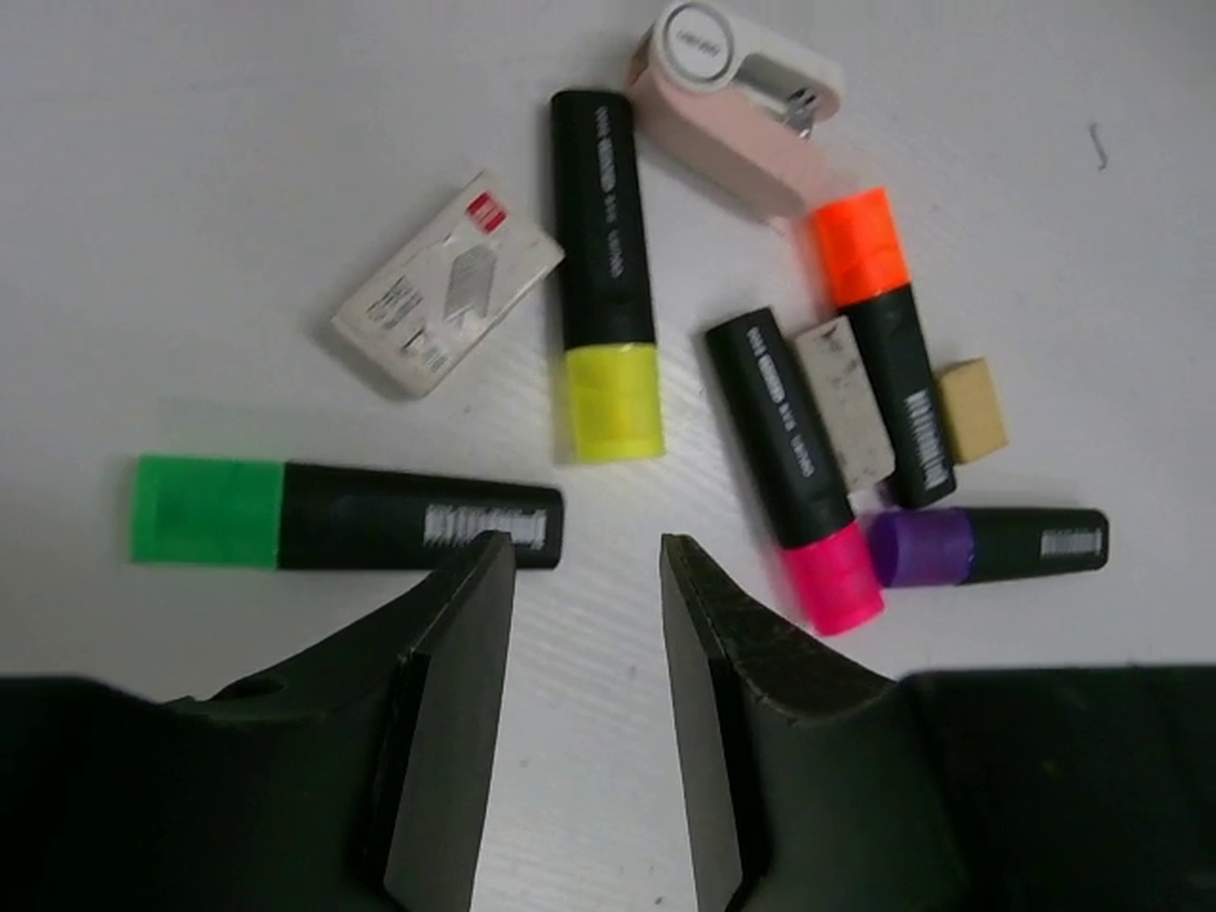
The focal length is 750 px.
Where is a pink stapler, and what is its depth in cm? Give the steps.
Position in the image: (728, 95)
Opposite edges: (636, 59), (816, 149)
Size in pixels = √((816 − 636)² + (149 − 59)²) = 201 px
True size ≈ 5.8 cm
Distance from the camera = focal length × true size / size in pixels = 750 × 5.8 / 201 = 21.6 cm
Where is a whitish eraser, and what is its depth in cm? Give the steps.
Position in the image: (420, 314)
Opposite edges: (373, 360), (521, 212)
Size in pixels = √((521 − 373)² + (360 − 212)²) = 209 px
True size ≈ 5.5 cm
Distance from the camera = focal length × true size / size in pixels = 750 × 5.5 / 209 = 19.7 cm
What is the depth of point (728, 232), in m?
0.234
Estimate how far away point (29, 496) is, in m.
0.174
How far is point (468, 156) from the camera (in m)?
0.206
